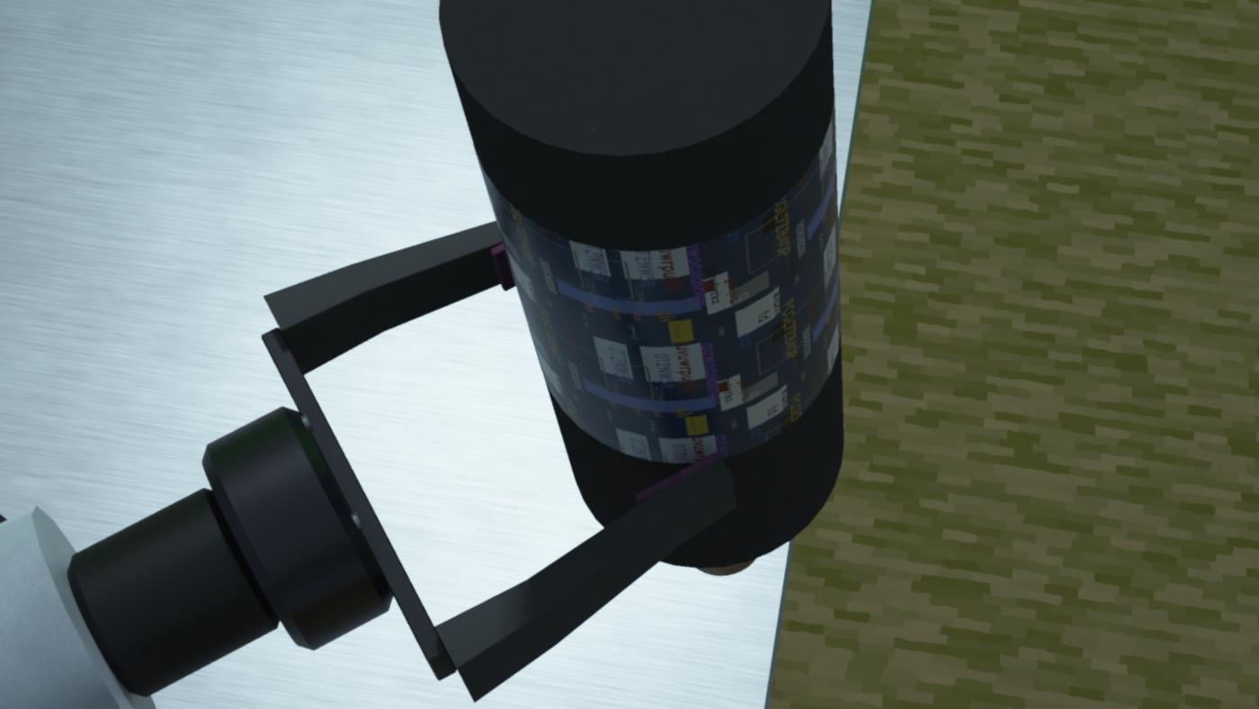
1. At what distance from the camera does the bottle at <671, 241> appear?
47.5 cm
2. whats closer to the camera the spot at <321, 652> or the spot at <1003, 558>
the spot at <321, 652>
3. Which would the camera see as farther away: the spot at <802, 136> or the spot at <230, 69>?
the spot at <230, 69>
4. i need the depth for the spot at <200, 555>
55.8 cm
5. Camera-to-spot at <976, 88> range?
211.8 cm
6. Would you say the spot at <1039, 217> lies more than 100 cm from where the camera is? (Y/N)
Y
